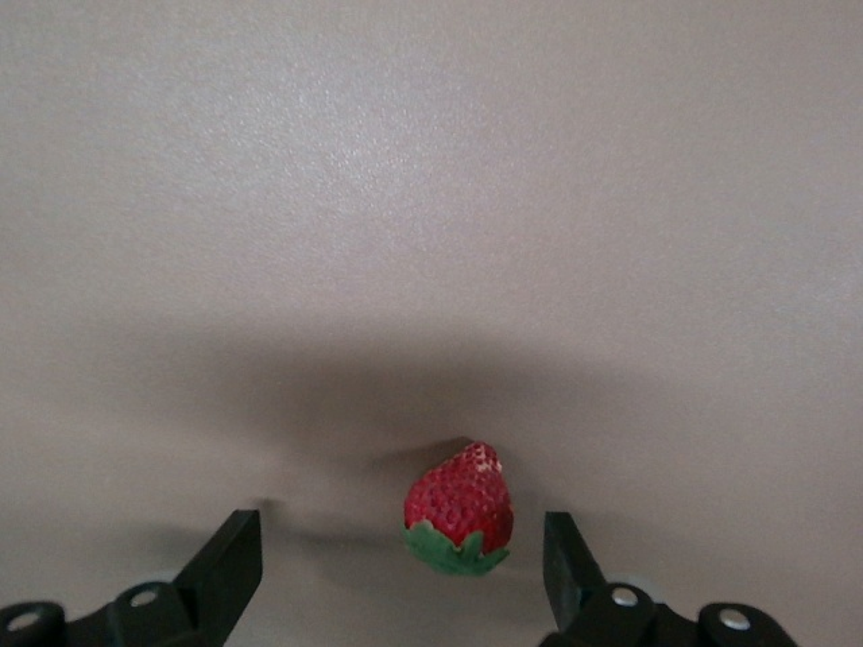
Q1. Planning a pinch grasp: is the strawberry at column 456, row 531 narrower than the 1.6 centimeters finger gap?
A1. no

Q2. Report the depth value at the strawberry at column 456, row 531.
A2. ~0.139 meters

